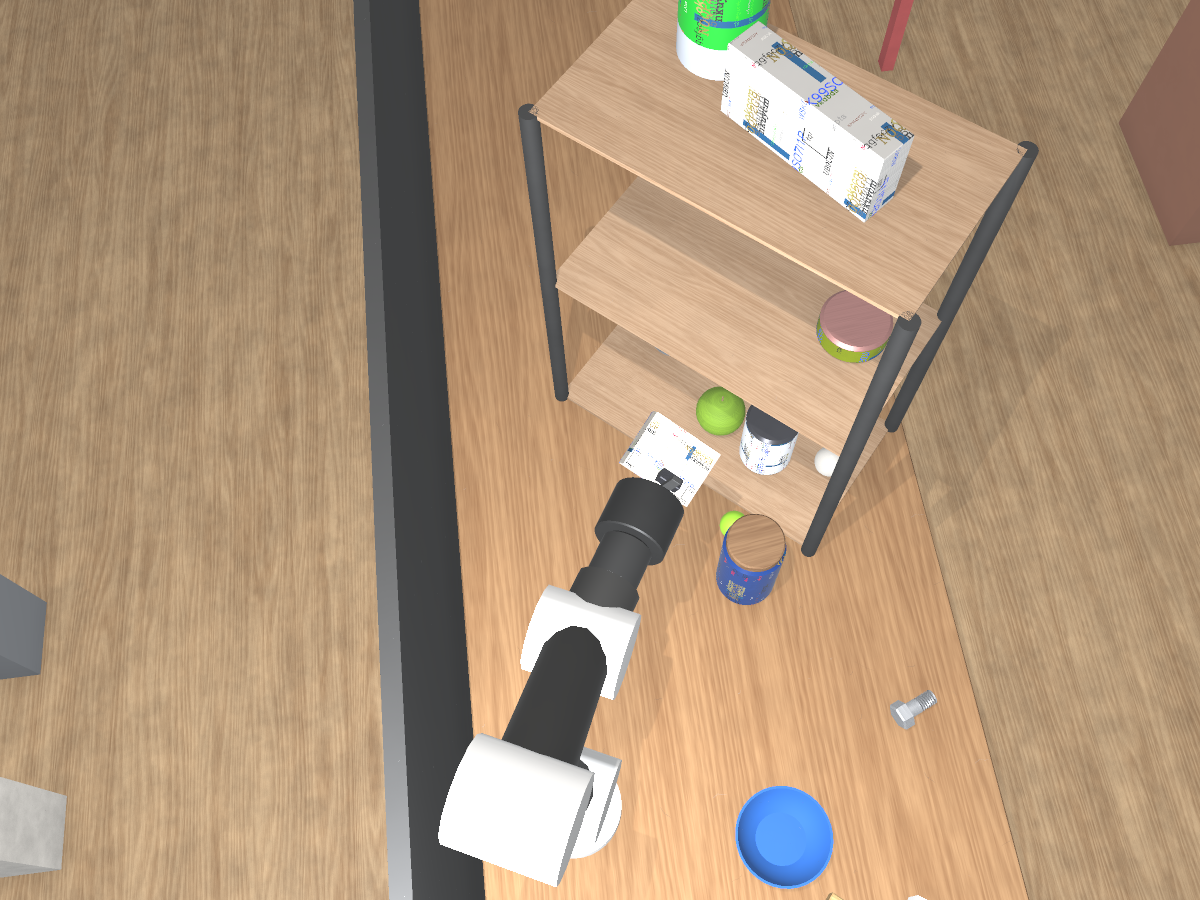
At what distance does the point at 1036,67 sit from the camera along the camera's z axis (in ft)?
9.140

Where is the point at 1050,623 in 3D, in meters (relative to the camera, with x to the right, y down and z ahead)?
(0.895, 0.345, 2.186)

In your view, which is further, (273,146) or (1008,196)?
(273,146)

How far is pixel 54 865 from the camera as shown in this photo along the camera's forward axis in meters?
2.010

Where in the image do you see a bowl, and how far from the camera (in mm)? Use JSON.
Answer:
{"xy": [784, 837], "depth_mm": 1360}

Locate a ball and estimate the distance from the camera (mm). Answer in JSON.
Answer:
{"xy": [825, 462], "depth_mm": 1526}

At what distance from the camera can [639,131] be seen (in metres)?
1.069

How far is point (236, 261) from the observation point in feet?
8.516

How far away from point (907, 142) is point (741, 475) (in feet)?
2.254

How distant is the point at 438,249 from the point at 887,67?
5.134 feet

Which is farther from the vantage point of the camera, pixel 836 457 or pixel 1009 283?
pixel 1009 283

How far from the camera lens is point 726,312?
4.359ft

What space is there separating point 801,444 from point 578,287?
43.6 cm

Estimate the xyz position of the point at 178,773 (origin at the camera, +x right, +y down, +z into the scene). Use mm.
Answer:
(-806, 619, 2104)

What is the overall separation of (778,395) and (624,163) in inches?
14.18

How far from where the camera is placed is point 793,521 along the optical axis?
153.2 cm

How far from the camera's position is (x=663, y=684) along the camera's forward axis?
56.95 inches

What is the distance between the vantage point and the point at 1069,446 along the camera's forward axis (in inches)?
92.36

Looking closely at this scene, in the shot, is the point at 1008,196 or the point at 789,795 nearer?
the point at 1008,196
